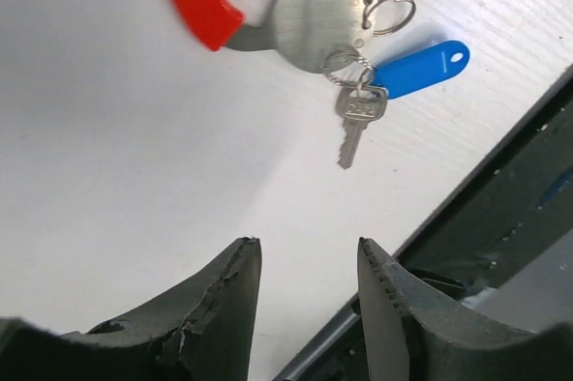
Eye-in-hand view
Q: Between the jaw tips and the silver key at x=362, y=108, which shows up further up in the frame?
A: In the frame, the silver key at x=362, y=108 appears further up.
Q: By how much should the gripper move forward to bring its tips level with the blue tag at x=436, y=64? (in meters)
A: 0.099m.
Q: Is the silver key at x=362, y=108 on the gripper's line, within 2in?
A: Yes
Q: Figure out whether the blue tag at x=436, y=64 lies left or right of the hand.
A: I'd say right.
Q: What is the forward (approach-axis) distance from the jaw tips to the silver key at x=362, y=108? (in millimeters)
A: Estimated 94mm.
